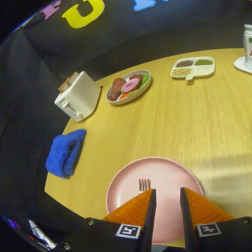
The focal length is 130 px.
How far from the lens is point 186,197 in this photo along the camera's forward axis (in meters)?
0.10

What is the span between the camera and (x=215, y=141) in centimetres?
21.9

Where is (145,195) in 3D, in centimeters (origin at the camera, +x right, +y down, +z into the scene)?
(1.5, 8.3, 12.1)

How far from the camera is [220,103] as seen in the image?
10.27 inches

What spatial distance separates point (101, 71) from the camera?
0.76 m

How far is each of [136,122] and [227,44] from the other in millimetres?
598

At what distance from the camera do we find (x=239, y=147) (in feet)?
0.59

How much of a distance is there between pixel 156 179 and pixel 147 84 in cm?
34.9

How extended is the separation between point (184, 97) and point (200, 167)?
0.22 m

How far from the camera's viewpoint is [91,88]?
559 millimetres

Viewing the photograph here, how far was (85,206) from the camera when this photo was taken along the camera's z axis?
11.71 inches

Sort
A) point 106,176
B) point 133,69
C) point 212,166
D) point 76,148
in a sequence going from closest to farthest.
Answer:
point 212,166 < point 106,176 < point 76,148 < point 133,69

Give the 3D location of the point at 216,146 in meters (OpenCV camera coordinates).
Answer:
(0.171, 0.045, 0.211)

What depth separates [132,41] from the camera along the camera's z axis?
548mm

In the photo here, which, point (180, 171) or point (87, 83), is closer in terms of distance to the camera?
point (180, 171)

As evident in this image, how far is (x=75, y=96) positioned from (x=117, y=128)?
0.737 feet

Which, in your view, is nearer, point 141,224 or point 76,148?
point 141,224
